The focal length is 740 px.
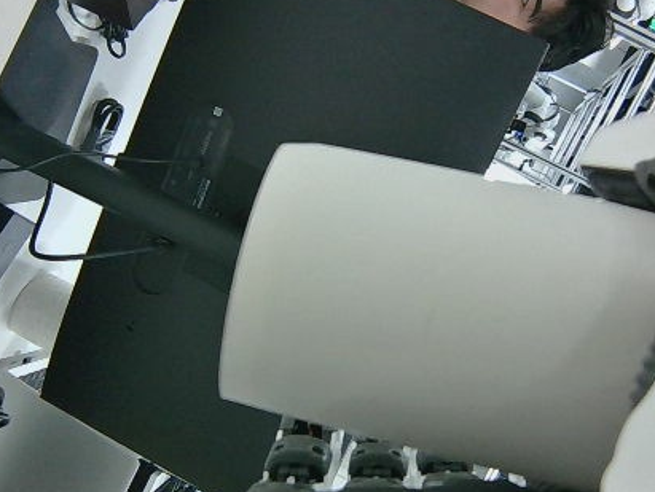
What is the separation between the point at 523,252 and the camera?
0.377 ft

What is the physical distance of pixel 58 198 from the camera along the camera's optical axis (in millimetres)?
850

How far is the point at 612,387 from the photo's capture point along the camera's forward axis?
0.11 meters

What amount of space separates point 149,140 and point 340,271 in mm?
633

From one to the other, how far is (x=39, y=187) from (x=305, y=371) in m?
0.73

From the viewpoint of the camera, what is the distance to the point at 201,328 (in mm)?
723

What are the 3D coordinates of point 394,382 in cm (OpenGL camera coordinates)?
(1.1, -2.2, -11.9)

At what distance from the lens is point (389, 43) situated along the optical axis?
2.146 ft

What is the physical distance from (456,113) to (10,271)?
1.740 feet

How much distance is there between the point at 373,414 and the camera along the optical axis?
124 millimetres

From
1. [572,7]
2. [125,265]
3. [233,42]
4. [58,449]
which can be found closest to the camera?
[233,42]

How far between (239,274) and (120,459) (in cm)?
78.3

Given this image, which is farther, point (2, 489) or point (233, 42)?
point (2, 489)

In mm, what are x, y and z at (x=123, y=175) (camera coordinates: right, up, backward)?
(-171, 59, -639)

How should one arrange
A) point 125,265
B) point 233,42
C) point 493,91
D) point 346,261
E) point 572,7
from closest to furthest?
point 346,261 < point 493,91 < point 233,42 < point 125,265 < point 572,7

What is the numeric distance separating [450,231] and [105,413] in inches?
28.45

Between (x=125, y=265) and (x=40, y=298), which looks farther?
(x=40, y=298)

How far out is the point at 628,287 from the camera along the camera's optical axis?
0.11 metres

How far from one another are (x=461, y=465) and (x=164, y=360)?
639mm

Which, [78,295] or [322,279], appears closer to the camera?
[322,279]

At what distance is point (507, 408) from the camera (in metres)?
0.12

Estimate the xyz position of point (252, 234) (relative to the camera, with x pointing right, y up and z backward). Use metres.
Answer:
(-0.012, 0.002, -0.124)

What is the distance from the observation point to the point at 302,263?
4.73 inches
